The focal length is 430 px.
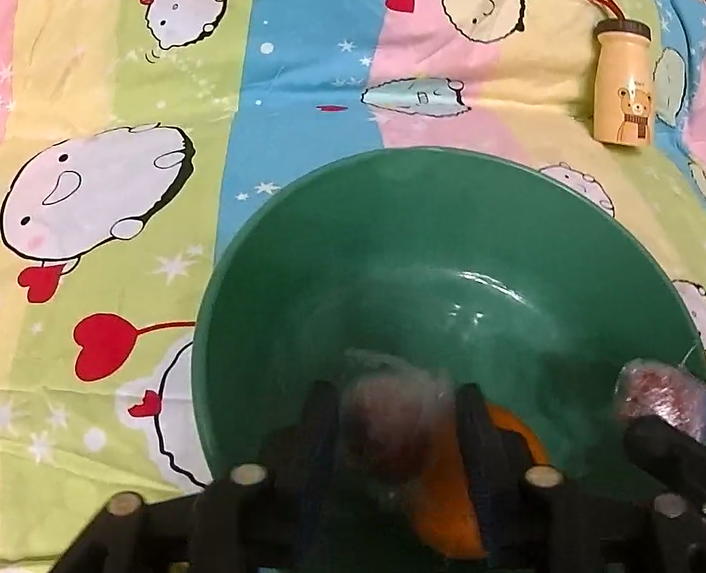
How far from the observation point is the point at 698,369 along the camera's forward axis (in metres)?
0.139

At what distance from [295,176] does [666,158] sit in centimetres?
44.2

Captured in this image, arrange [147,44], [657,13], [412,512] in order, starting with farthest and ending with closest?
[657,13]
[147,44]
[412,512]

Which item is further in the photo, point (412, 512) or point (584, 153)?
point (584, 153)

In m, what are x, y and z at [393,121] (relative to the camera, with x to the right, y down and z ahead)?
(0.033, -0.143, 0.349)

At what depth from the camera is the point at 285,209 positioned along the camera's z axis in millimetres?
167

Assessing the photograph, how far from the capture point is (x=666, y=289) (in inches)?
6.44

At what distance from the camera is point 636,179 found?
34.8 cm

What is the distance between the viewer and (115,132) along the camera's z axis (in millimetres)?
313

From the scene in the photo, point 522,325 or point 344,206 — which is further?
point 522,325

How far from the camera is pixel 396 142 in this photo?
0.326 m

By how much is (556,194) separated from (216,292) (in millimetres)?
168

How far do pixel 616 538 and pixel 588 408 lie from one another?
158mm

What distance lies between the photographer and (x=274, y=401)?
0.566 ft

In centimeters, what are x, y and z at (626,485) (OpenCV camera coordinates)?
(11.8, 9.0, 14.5)

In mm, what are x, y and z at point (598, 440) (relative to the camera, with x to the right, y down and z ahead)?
(123, 79, 180)

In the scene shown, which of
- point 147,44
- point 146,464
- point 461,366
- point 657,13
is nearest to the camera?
point 146,464

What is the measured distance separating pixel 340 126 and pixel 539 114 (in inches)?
8.86

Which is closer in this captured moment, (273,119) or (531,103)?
(273,119)

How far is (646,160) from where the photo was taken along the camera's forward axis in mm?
381

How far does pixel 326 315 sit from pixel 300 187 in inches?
2.83

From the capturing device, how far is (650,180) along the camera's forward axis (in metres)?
0.354

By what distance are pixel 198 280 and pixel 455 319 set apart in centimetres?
14.7
